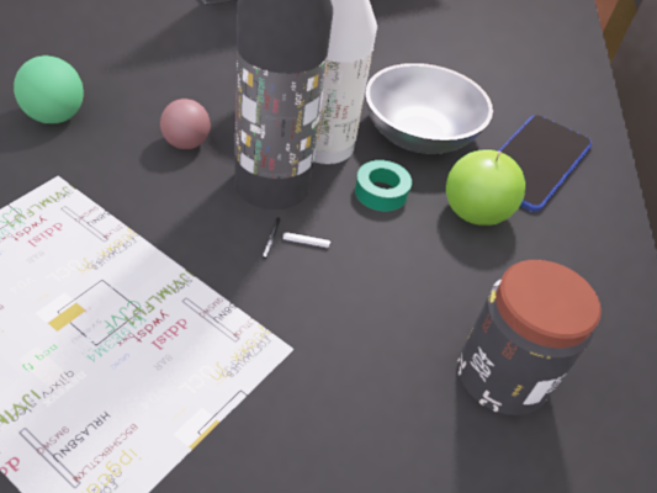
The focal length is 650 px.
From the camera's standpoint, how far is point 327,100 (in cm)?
62.4

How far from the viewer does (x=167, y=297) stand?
0.539 metres

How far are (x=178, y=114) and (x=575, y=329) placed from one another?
411 mm

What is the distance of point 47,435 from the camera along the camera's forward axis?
445 millimetres

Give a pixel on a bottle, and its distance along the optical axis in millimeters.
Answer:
(345, 57), 590 millimeters

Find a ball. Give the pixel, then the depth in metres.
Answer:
(185, 123), 0.634 metres

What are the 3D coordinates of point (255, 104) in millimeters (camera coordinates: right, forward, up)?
(-61, 542, 118)

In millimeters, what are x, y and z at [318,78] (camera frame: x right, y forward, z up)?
(-9, 539, 138)

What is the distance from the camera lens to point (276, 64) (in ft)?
1.673

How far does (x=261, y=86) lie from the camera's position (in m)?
0.527

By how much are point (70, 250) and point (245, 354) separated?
188 mm

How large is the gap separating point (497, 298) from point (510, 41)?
1.806 ft

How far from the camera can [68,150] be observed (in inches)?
25.50

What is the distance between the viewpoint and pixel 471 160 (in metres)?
0.612

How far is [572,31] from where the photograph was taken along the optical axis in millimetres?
930
